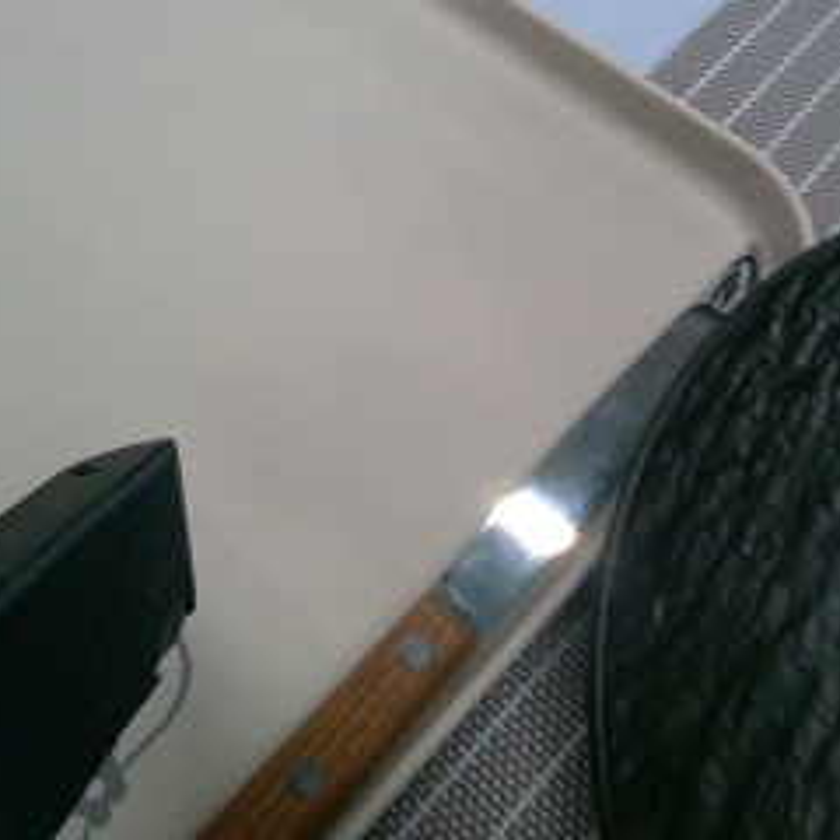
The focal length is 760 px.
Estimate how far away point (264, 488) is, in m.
0.16
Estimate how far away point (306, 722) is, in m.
0.13
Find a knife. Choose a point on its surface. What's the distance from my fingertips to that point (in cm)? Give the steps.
Where the fingertips would meet: at (548, 477), depth ~ 11.2 cm
Knife: at (292, 799), depth ~ 12.6 cm
Ahead = object depth - fingertip depth = 12.6 - 11.2 = 1.4 cm
Right of the fingertips ~ -4.1 cm
Down from the fingertips ~ 5.5 cm
Total distance = sqrt(ahead**2 + right**2 + down**2) = sqrt(1.4**2 + (-4.1)**2 + 5.5**2) = 7.0 cm
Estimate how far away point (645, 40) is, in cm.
20.3
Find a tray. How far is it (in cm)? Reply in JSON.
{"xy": [295, 236], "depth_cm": 17.9}
